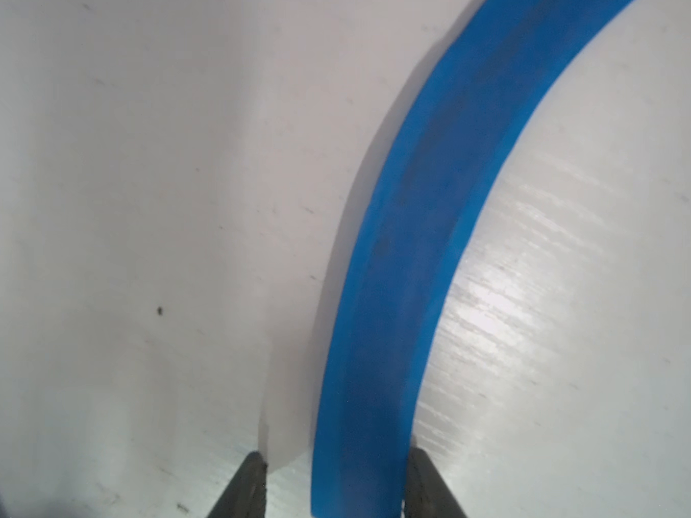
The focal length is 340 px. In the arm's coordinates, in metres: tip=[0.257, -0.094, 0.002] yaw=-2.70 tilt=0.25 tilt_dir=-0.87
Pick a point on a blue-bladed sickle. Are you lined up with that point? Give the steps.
Blue-bladed sickle: pixel (436, 192)
Going straight down, the gripper lands at: (325, 469)
Offset right in the image ~ 0.022 m
Offset up in the image ~ 0.070 m
Image right, in the arm's axes = (cos(yaw), sin(yaw)) = (cos(-2.70), sin(-2.70)) = (-0.904, -0.427)
Image up, in the arm's axes = (-sin(yaw), cos(yaw)) = (0.427, -0.904)
Move = offset right * image right + offset up * image up = 0.022 * (-0.904, -0.427) + 0.070 * (0.427, -0.904) = (0.010, -0.073) m
Goal = tip + move = (0.257, -0.094) + (0.010, -0.073) = (0.267, -0.167) m
Length of the move = sqrt(0.010**2 + (-0.073)**2) = 0.074 m
Lined up (within 0.02 m)? 0.074 >= 0.02, so no
